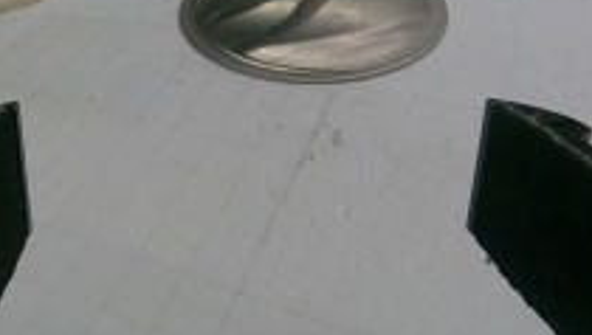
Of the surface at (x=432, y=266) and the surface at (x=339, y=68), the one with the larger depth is the surface at (x=339, y=68).
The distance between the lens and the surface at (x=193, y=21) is 34 cm.
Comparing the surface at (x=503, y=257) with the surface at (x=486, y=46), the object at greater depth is the surface at (x=486, y=46).
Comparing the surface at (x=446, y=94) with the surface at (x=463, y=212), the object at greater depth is the surface at (x=446, y=94).
